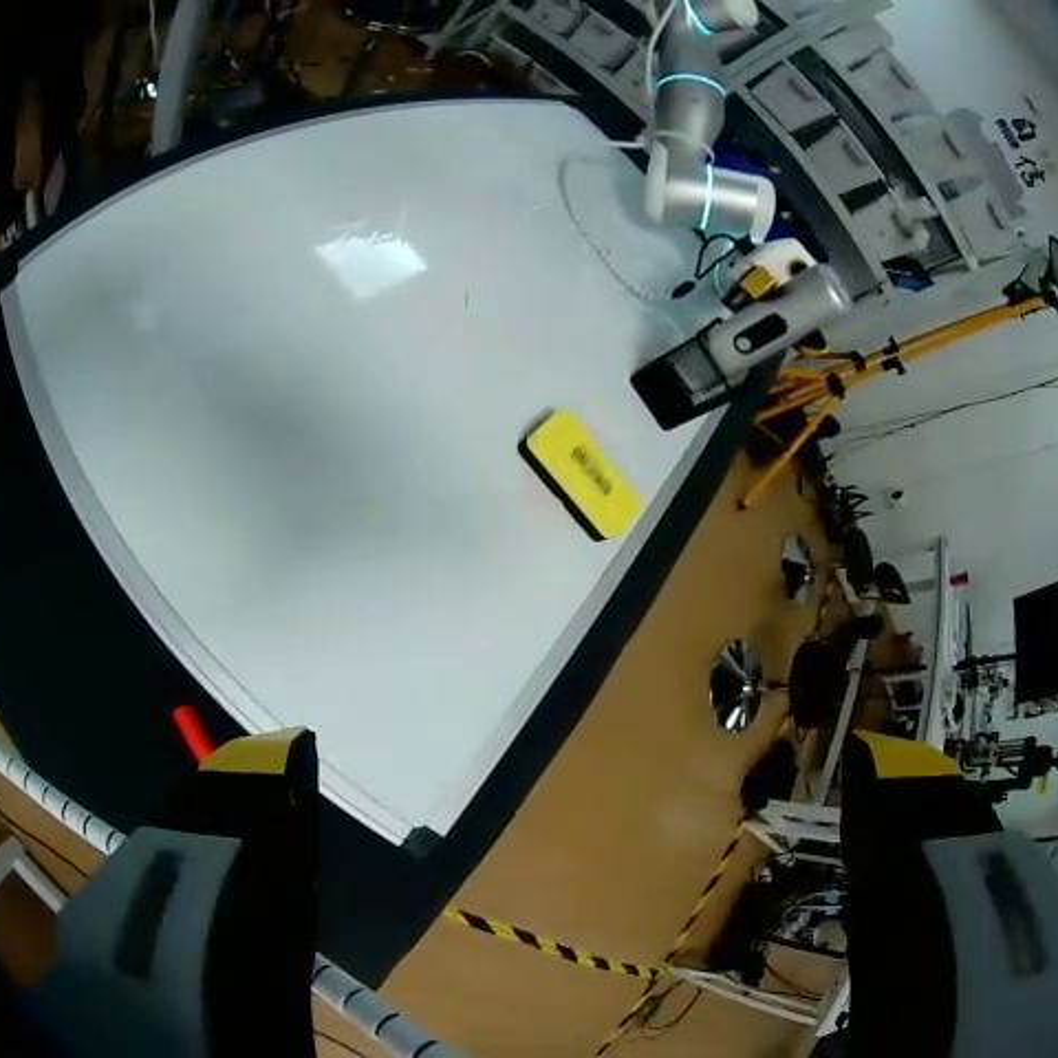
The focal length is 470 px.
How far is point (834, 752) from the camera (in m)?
1.910
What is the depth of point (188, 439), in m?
0.211
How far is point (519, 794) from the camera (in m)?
0.308
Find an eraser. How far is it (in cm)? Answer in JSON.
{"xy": [585, 470], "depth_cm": 37.1}
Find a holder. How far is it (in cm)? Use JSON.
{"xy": [682, 386], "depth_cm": 44.6}
